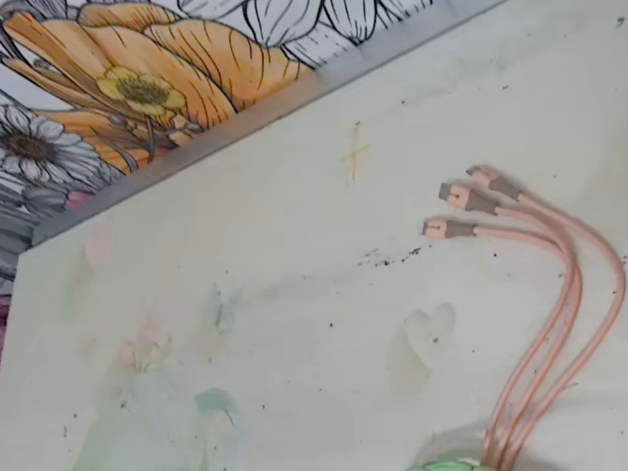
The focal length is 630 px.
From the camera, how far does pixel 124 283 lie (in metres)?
0.60

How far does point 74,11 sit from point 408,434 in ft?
1.20

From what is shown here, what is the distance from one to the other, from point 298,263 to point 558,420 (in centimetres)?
21.6

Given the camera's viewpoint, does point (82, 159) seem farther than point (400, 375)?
Yes

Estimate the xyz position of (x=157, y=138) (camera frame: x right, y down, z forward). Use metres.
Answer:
(-0.132, -0.074, 0.640)

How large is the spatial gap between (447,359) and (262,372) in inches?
5.92

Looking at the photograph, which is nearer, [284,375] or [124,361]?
[284,375]

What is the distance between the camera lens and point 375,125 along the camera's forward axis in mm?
417

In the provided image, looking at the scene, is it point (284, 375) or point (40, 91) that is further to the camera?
point (40, 91)

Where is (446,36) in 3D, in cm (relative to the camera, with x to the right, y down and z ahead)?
(8.2, -10.7, 39.3)

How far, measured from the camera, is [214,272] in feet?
1.65

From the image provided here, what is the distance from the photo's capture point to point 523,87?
1.108 ft

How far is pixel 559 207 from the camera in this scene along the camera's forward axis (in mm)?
295

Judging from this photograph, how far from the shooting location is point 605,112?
294 millimetres

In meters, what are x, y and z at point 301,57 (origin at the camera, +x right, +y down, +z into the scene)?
(-0.003, -0.117, 0.510)

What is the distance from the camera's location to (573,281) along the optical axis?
0.902ft

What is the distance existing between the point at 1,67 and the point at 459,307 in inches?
16.95

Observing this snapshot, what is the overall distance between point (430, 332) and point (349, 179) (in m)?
0.13

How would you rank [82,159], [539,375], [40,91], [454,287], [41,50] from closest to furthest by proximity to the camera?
[539,375] → [454,287] → [41,50] → [40,91] → [82,159]

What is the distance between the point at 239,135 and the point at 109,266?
18.1 cm

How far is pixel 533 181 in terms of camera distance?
1.024 feet

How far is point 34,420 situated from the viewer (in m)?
0.66

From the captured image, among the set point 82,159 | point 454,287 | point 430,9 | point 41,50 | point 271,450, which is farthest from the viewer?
point 82,159
